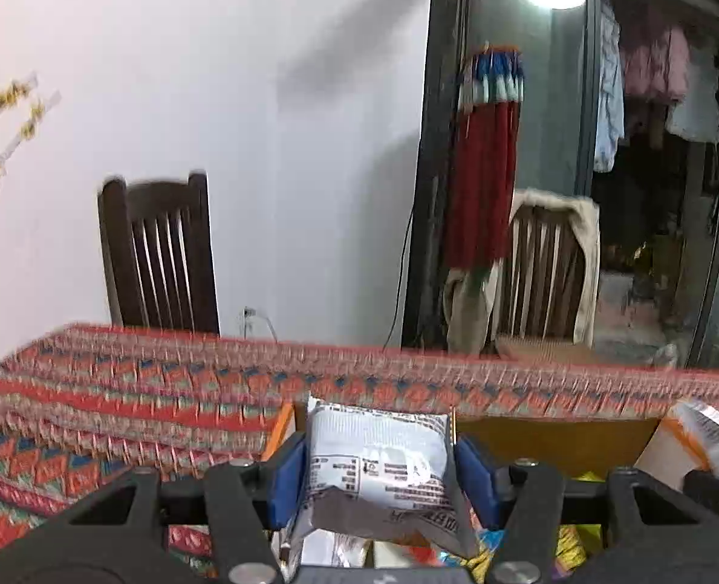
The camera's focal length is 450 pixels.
* **estimated depth of the spot at pixel <596, 80> (meters):** 1.76
* **nearest pick (the spot at pixel <619, 38>, the spot at pixel <683, 260>):** spot at pixel <619, 38>
* **closer to camera (the spot at pixel <340, 23> vs the spot at pixel <644, 136>):** spot at pixel <340, 23>
* **real distance the spot at pixel <596, 80> to the spot at pixel <340, 23> (meters):** 1.19
* **the spot at pixel <535, 260> distance from viewpoint (meters):** 1.54
* **real distance the spot at pixel <407, 333> to the spot at pixel <683, 260> (meters):** 2.85
